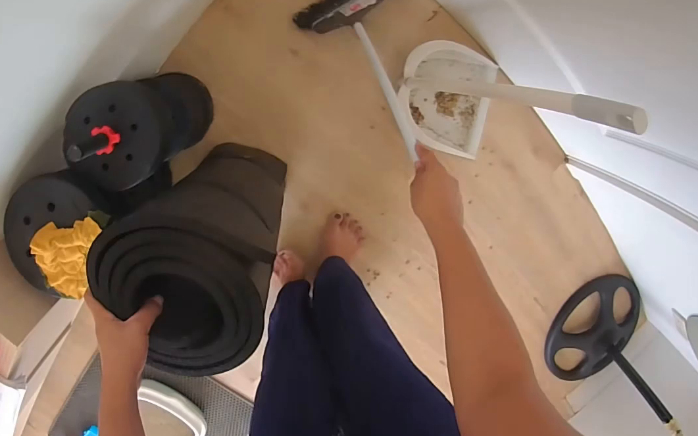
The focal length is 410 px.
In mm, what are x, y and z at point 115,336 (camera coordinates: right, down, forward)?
(-244, 119, 359)

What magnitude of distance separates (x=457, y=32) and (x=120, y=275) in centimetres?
89.8

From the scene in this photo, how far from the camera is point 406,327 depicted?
1.148m

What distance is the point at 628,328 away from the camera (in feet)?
3.985

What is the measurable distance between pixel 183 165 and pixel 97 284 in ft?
1.871

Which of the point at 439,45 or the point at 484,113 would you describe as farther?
the point at 484,113

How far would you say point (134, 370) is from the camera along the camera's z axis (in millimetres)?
353

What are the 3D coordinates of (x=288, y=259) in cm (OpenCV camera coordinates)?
(-14.8, 10.2, 98.9)

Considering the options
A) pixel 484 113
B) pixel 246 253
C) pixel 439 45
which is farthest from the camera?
pixel 484 113

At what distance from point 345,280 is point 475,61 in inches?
24.29

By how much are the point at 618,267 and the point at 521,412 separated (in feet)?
3.938

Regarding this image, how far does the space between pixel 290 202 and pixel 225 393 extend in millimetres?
647

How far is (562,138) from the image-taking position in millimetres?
980

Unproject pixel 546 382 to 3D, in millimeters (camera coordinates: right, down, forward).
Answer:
(767, 579, 1308)

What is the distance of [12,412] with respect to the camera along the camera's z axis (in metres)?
0.497

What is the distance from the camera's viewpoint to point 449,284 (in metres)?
0.418

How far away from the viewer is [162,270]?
37.6 centimetres

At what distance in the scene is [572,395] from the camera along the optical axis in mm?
1359

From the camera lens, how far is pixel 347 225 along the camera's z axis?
40.44 inches

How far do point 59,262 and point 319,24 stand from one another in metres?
0.665

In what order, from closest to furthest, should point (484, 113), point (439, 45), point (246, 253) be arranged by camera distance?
point (246, 253), point (439, 45), point (484, 113)
